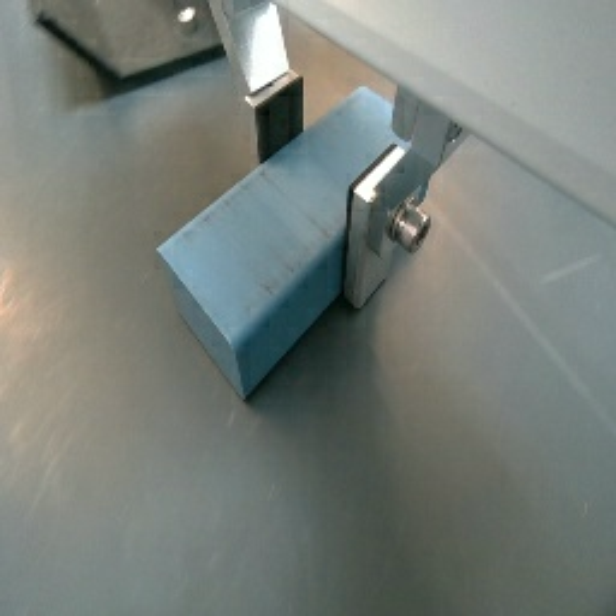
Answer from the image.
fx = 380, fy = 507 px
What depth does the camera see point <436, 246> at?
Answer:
Around 15.3 centimeters.
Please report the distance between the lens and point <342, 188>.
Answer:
Around 14.2 centimeters.
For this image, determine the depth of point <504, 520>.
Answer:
Around 10.6 centimeters.
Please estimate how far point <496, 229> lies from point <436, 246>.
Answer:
Around 2.8 centimeters.
